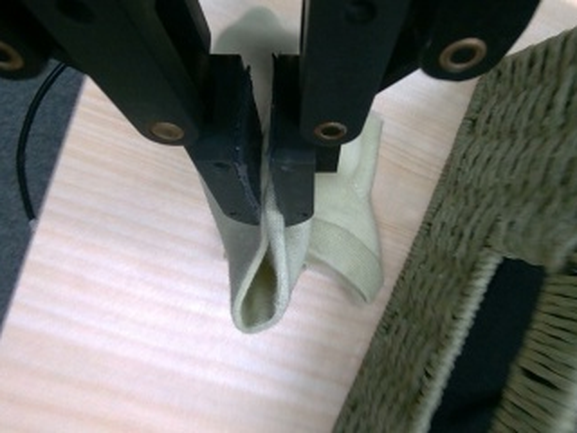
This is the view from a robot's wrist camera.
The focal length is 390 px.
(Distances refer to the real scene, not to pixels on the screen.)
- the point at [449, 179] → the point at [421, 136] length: 28 mm
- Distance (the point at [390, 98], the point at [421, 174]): 42 mm
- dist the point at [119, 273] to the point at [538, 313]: 177 mm
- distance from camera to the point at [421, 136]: 201 mm
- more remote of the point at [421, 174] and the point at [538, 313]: the point at [421, 174]
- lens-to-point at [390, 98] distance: 198 mm
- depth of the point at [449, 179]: 192 mm
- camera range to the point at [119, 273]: 195 mm
